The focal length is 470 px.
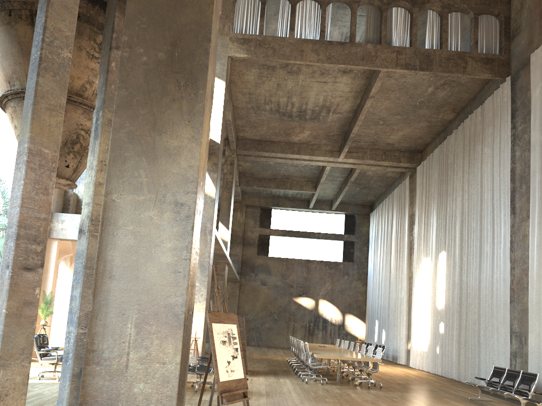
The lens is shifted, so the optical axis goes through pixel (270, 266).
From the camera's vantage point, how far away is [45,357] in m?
9.24

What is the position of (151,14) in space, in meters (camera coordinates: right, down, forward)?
(-1.49, -3.13, 5.77)

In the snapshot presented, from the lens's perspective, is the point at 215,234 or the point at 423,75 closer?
the point at 215,234

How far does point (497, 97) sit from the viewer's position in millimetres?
13474

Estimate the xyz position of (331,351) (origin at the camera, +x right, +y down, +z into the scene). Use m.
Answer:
(1.77, 2.52, 13.69)

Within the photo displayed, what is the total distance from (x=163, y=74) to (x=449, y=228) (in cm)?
1305

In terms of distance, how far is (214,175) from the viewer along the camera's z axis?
12601mm

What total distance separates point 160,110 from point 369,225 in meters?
25.3

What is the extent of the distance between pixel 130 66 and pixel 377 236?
22478mm

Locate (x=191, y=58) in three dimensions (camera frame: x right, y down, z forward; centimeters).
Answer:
(-97, -255, 571)

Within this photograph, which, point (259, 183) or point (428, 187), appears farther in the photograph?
point (259, 183)

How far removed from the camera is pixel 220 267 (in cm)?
1962

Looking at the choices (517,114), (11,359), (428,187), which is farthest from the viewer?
(428,187)

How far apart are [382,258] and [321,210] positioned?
600cm

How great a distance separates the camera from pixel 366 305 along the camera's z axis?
2908 centimetres

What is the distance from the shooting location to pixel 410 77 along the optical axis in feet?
47.7

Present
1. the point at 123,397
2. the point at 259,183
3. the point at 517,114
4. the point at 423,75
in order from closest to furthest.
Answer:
1. the point at 123,397
2. the point at 517,114
3. the point at 423,75
4. the point at 259,183

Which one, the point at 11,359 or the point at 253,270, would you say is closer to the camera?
the point at 11,359

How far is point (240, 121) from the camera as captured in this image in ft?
60.9

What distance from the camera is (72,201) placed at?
14040mm

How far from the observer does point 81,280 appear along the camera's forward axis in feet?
21.1

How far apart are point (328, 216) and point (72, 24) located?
54.0 m

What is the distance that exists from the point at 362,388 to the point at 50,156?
9.22 m
